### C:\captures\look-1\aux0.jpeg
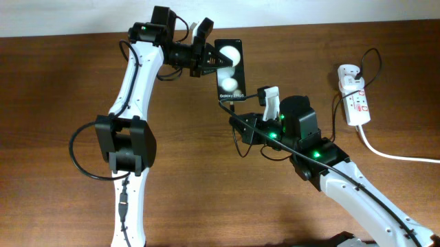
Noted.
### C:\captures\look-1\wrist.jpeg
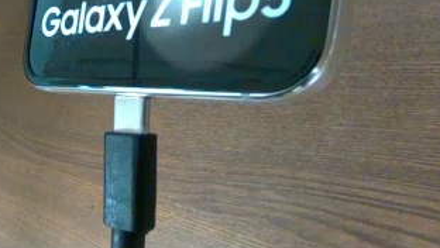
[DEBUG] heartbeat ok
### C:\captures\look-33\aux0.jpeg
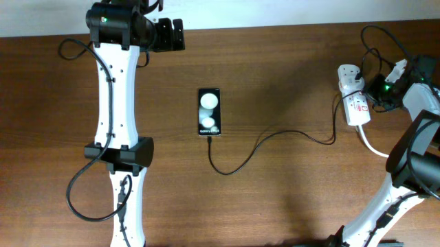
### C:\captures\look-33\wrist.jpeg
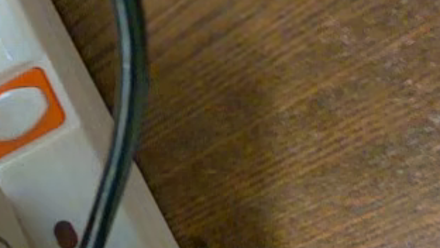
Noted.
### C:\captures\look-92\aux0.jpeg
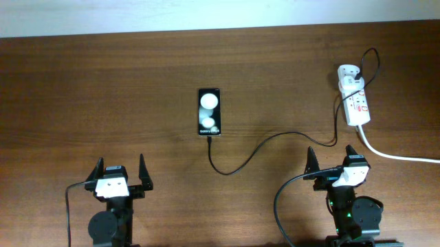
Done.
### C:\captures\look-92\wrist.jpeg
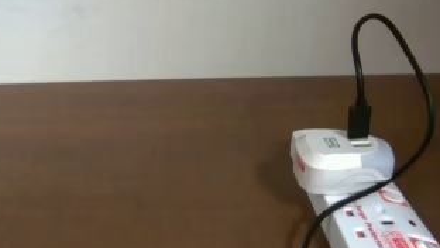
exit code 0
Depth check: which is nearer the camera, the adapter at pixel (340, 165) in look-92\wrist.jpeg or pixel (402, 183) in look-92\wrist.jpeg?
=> The adapter at pixel (340, 165) in look-92\wrist.jpeg
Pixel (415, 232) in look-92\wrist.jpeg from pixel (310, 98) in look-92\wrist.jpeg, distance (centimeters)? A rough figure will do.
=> 27cm
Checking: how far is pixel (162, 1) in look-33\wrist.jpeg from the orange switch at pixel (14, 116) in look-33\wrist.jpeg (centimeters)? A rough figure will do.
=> 5cm
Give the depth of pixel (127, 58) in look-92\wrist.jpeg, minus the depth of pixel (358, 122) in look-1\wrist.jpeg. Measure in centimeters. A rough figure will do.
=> 30cm
